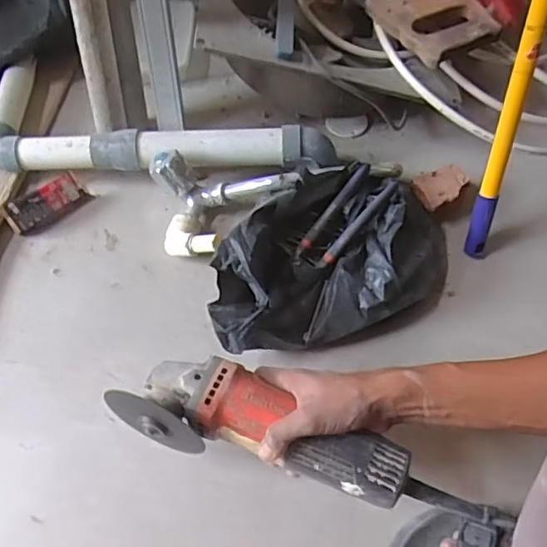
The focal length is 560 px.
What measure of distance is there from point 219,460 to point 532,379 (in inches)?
12.64

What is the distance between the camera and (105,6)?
676mm

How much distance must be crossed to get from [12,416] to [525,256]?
0.651 metres

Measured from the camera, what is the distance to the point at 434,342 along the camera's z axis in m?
0.670

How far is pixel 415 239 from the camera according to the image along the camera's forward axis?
68.3 centimetres

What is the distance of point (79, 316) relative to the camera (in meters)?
0.682

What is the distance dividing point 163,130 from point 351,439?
0.494 m

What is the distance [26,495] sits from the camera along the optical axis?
57.9 cm

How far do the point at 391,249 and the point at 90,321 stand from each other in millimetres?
368

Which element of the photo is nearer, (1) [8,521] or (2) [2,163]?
(1) [8,521]

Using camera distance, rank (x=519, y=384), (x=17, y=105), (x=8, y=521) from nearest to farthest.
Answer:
(x=519, y=384), (x=8, y=521), (x=17, y=105)

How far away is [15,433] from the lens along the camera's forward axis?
0.612 m

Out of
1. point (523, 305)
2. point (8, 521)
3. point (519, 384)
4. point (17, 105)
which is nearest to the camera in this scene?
point (519, 384)

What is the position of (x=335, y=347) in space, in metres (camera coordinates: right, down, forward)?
(0.072, 0.086, 0.651)

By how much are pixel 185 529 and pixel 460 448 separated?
0.298m

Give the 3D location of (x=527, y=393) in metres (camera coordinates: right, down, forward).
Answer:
(0.202, 0.095, 0.444)

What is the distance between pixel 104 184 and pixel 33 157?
96mm

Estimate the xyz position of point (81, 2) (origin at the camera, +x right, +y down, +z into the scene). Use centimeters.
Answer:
(-22.4, -31.7, 65.3)

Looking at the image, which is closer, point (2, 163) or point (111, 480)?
point (111, 480)

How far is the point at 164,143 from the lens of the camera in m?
0.730

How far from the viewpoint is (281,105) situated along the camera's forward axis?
0.807 meters

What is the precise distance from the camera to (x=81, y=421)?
0.617 metres

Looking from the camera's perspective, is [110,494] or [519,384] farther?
[110,494]
